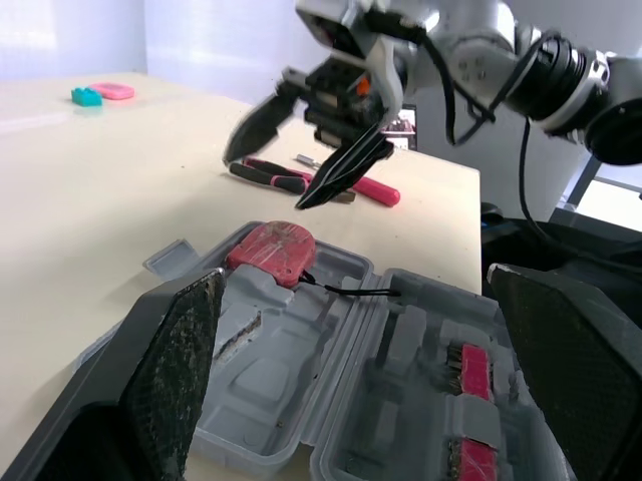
### distance from camera to the spot at pixel 365,223?
427 mm

### How far away from the viewer does the spot at pixel 458,387 sit?
237 mm

### What distance separates the spot at pixel 522,306 from the camera?
90 mm

### Relative to the camera, is the spot at pixel 620,129 farther off than the spot at pixel 220,272?
yes

### Work out how far the spot at pixel 288,429 is from the camera's viewpoint.
186 mm

